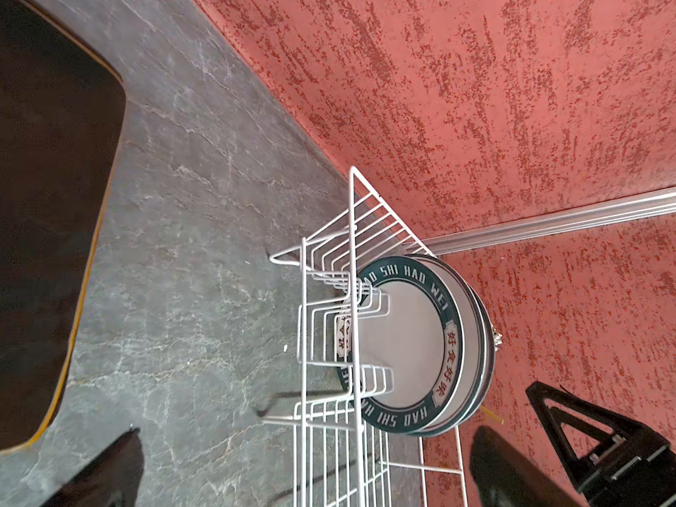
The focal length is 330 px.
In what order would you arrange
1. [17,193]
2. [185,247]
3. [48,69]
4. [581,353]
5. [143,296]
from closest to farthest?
[17,193] → [48,69] → [143,296] → [185,247] → [581,353]

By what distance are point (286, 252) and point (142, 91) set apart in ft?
0.64

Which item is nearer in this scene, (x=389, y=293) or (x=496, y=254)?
(x=389, y=293)

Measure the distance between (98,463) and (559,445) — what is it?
328 millimetres

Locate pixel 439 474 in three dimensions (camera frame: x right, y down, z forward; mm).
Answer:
(206, 428, 704)

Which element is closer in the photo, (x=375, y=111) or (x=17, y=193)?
(x=17, y=193)

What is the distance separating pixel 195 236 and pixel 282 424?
0.613 feet

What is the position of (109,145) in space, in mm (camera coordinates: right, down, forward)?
(-143, -63, 196)

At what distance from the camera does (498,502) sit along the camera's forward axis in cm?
8.5

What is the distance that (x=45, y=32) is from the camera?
0.18m

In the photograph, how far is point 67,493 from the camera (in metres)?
0.07

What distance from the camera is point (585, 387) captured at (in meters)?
0.65

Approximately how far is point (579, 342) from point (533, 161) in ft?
1.13

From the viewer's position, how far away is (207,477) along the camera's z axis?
0.24 meters

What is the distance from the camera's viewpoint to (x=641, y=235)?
686 millimetres

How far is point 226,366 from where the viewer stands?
27.7cm

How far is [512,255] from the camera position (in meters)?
0.78

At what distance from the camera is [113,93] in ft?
0.67

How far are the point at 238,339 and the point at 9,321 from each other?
0.557 ft

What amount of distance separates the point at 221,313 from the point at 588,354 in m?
0.69

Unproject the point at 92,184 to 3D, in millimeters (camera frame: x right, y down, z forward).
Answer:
(-146, -38, 184)

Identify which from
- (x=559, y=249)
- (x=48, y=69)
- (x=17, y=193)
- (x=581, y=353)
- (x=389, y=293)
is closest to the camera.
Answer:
(x=17, y=193)

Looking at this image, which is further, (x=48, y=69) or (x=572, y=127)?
(x=572, y=127)
